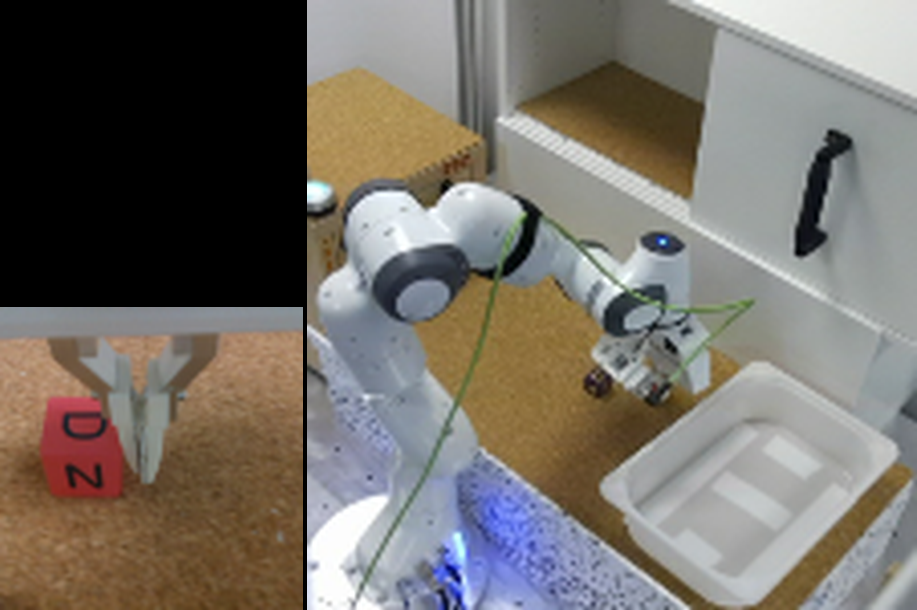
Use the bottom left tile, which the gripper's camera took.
Is the camera more than 110 mm away from the pink block seen at <81, 449>? yes
Is the camera more than 90 mm away from the spot at pixel <243, 525>? yes
Is the camera more than 96 mm away from the spot at pixel <109, 554>? yes
Is the camera more than 350 mm away from the spot at pixel <178, 536>? no
Is the camera more than 460 mm away from the spot at pixel <243, 528>? no
